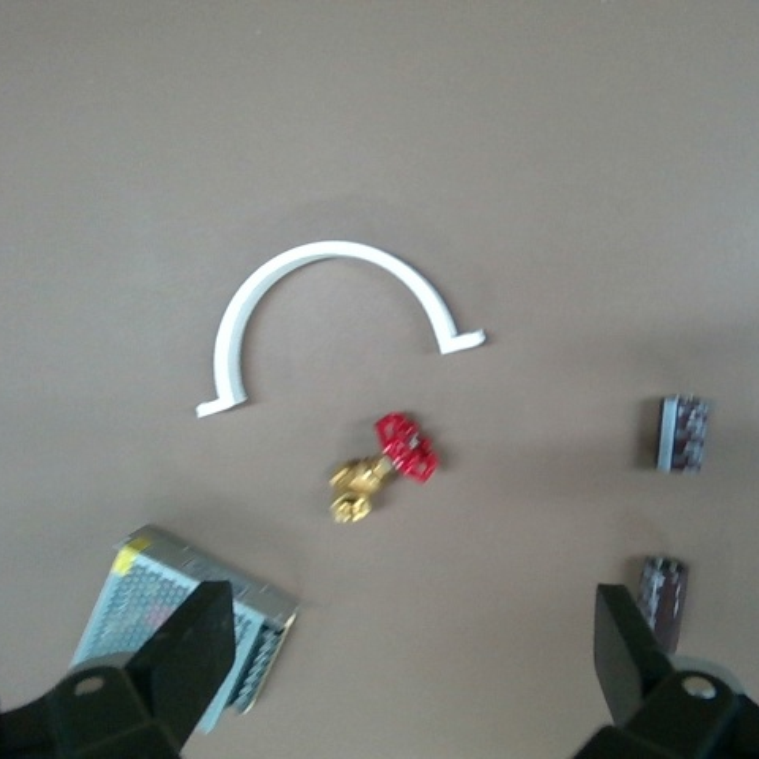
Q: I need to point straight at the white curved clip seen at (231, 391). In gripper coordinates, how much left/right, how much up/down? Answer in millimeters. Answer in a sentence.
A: The in-plane displacement from the gripper axis to the white curved clip seen at (231, 391) amounts to 142 millimeters to the left and 36 millimeters up.
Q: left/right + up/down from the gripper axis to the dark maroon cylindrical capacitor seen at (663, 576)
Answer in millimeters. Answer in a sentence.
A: The sideways and vertical offset from the gripper's axis to the dark maroon cylindrical capacitor seen at (663, 576) is 150 millimeters to the right and 85 millimeters down.
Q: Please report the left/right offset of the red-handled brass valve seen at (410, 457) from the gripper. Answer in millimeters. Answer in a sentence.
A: The left/right displacement of the red-handled brass valve seen at (410, 457) relative to the tool tip is 17 millimeters to the left.
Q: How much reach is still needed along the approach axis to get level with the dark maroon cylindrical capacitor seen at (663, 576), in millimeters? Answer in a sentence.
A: The approach-axis offset between the TCP and the dark maroon cylindrical capacitor seen at (663, 576) is 236 millimeters.
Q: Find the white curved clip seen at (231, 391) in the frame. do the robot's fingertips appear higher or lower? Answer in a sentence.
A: The robot's fingertips are lower in the frame.
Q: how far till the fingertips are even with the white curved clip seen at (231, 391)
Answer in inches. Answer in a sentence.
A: In the pointing direction, the distance still to close between the jaws and the white curved clip seen at (231, 391) is 10 inches.
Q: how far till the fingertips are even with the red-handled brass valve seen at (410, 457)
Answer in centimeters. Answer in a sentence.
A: Looking down the gripper's axis, the fingertips are behind the red-handled brass valve seen at (410, 457) by 23 centimeters.
